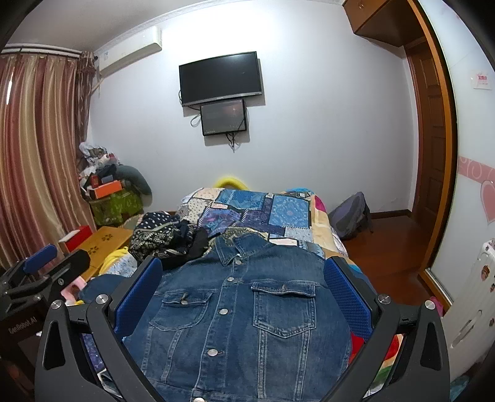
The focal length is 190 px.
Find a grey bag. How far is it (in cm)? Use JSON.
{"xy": [351, 216], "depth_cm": 144.5}
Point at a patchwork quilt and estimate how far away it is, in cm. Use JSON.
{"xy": [293, 216], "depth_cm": 91.4}
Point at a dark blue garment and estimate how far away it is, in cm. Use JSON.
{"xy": [248, 322], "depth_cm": 28.8}
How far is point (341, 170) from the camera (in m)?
1.63
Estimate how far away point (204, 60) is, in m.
1.33
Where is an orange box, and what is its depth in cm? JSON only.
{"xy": [104, 190], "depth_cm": 138.4}
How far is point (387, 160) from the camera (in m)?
1.52
